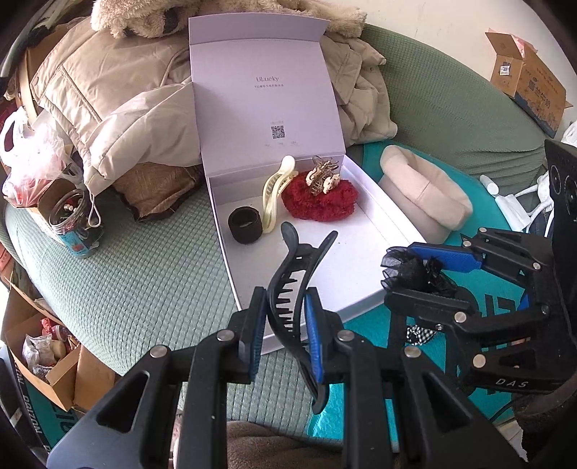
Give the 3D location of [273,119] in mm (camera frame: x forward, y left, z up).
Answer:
(331, 19, 188)

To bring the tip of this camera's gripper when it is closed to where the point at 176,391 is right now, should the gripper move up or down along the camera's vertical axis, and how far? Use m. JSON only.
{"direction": "down", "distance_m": 0.022}

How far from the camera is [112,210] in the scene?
339 millimetres

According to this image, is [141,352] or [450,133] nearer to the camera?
[141,352]

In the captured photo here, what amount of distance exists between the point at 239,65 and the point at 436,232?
44.2 cm

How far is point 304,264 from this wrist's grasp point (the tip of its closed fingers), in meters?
0.021

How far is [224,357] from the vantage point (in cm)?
6.9

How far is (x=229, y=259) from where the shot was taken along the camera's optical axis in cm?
30.2

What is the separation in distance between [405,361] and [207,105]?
375 millimetres

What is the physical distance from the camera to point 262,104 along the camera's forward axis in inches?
12.57

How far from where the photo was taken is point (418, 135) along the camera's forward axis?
60.4 centimetres

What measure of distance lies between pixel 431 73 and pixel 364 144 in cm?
36.4

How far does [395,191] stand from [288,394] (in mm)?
352

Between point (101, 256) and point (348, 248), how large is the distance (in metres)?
0.409

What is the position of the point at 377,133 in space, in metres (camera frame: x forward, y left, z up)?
(0.534, -0.256, 0.277)

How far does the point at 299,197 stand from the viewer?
1.085 feet

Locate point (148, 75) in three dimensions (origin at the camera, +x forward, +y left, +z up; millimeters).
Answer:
(236, 220, 253)

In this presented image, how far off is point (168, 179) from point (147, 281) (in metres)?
0.178

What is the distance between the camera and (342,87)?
464 millimetres

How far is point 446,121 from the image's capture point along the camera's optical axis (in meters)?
0.525

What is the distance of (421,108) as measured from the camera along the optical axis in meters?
0.536

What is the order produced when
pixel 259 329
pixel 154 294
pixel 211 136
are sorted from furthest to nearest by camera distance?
pixel 211 136, pixel 154 294, pixel 259 329

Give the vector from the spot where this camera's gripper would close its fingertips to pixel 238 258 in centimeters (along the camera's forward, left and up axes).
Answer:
(17.4, 6.5, 0.0)

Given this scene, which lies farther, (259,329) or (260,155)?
(260,155)

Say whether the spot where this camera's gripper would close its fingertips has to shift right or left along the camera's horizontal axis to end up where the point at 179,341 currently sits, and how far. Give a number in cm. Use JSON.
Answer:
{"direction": "left", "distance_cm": 12.8}

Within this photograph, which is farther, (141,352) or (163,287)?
(163,287)

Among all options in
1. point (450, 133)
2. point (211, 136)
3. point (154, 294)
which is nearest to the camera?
point (154, 294)
